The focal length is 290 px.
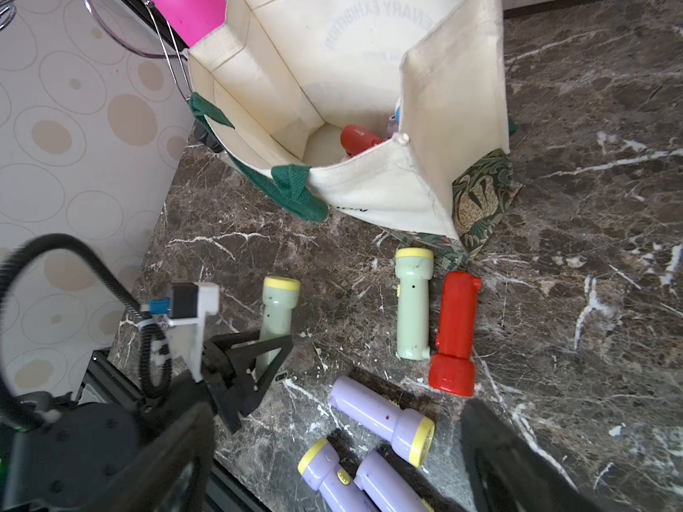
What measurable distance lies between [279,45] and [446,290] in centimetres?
35.8

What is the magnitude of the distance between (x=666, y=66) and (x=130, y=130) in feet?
3.012

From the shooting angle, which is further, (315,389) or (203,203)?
(203,203)

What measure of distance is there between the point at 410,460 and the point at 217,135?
0.354 metres

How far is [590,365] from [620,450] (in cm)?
6.7

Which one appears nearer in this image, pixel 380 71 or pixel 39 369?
pixel 380 71

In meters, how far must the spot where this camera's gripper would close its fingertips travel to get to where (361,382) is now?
0.301

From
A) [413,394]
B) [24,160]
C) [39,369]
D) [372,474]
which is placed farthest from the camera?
[39,369]

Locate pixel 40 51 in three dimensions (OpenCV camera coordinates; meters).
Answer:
(-0.561, -0.355, 0.521)

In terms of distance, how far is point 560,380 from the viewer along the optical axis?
289mm

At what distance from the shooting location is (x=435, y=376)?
0.306m

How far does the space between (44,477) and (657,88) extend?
0.615m

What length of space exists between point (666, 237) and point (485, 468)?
0.342 meters

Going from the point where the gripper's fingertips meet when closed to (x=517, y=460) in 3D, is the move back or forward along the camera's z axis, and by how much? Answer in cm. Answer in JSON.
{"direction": "back", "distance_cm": 2.7}

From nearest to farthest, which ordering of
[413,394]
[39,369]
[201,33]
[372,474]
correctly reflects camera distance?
[372,474] → [413,394] → [201,33] → [39,369]

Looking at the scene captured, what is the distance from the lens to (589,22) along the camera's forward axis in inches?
14.02

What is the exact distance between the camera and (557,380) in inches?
11.40

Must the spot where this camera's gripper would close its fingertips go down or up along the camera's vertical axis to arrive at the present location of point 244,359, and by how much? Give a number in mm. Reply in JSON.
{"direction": "down", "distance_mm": 52}

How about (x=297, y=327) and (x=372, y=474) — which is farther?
(x=297, y=327)

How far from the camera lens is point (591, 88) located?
0.338 metres

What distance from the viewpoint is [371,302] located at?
1.301ft

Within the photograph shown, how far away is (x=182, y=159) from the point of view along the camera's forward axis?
707 millimetres

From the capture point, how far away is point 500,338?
32.0 centimetres

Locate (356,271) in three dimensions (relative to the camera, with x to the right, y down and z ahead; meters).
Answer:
(0.022, 0.021, 0.417)

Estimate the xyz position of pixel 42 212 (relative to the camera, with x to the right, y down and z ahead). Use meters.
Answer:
(-0.597, -0.081, 0.560)

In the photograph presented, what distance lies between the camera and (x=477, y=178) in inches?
12.35

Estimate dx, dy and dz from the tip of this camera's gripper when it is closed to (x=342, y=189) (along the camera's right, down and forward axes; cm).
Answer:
(0.2, -9.7, 12.1)
